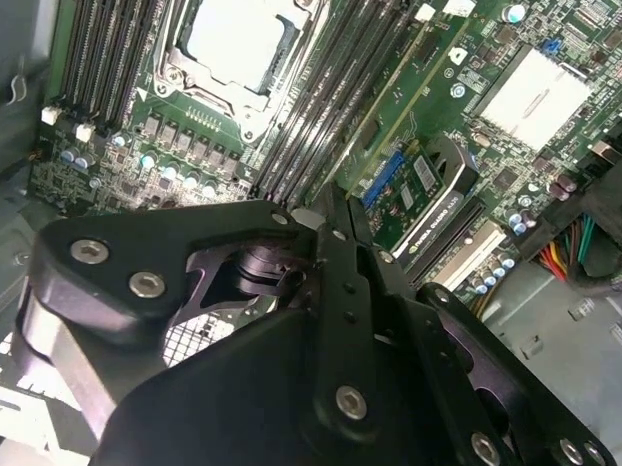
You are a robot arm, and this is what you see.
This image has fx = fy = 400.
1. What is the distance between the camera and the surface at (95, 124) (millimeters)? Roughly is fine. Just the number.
233
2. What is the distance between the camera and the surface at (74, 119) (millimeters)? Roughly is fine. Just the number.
228
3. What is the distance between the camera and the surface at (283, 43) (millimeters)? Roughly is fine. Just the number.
209
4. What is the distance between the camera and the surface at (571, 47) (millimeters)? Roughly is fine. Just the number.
208
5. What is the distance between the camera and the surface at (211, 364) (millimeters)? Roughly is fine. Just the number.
68
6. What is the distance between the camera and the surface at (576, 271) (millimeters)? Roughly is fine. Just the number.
224
